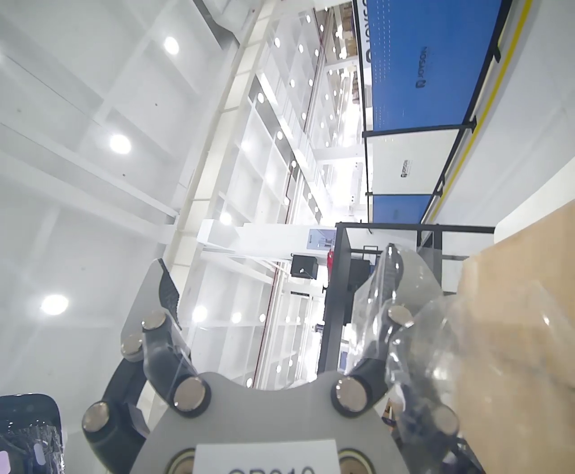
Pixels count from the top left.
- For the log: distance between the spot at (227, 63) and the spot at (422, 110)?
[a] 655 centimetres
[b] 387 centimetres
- [b] 387 centimetres
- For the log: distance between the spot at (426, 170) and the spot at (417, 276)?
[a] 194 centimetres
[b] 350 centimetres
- [b] 350 centimetres
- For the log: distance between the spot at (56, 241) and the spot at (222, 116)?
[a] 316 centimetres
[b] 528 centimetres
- [a] 316 centimetres
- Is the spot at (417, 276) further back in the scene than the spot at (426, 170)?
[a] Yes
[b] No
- [b] No
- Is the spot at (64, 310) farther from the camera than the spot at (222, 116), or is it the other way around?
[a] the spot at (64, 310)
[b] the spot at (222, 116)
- [b] the spot at (222, 116)
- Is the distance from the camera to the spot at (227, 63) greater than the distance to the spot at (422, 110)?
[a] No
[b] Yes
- [b] Yes
